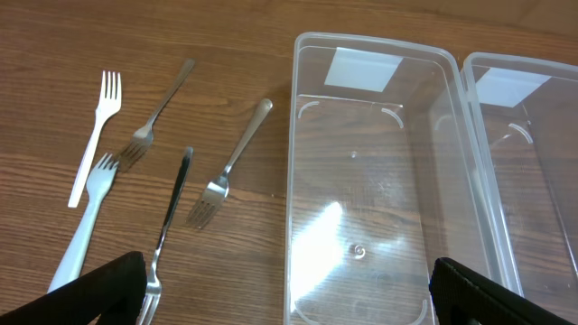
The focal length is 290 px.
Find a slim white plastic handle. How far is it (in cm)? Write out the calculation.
Location: (99, 122)
Edges: (72, 207), (100, 118)
Span in the image = √((100 - 72)² + (207 - 118)²) = 93 px
Real span ≈ 11.0 cm
Distance = focal length · real span / span in the image = 290 · 11.0 / 93 = 34.3 cm
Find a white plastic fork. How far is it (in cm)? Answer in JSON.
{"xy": [111, 87], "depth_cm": 37.6}
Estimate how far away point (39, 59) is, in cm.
38.3
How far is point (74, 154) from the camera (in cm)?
33.5
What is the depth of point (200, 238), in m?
0.315
